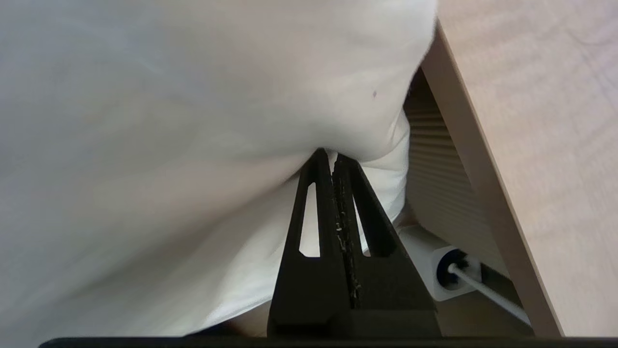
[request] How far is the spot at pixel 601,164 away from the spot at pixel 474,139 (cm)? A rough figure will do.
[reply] 6 centimeters
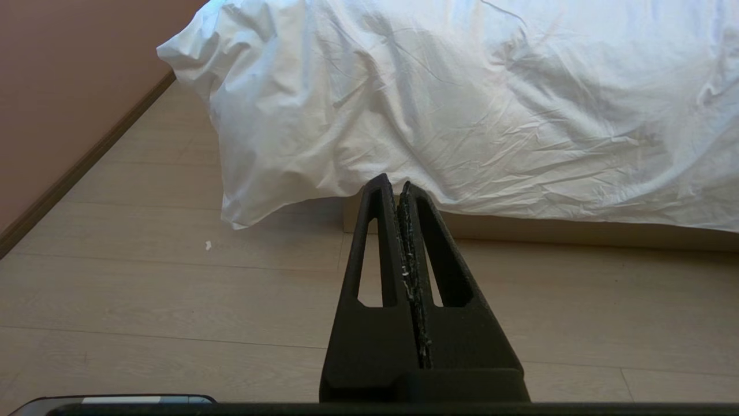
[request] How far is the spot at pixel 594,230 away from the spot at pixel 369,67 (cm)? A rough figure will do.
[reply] 70 centimeters
